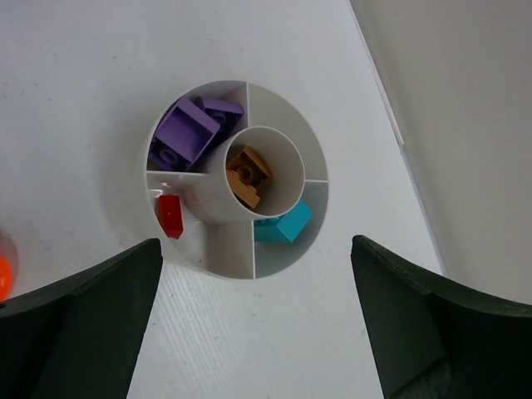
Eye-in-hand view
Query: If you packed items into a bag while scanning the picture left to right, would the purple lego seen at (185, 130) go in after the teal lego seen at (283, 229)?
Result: No.
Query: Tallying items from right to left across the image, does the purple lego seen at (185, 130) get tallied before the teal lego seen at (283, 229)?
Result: No.
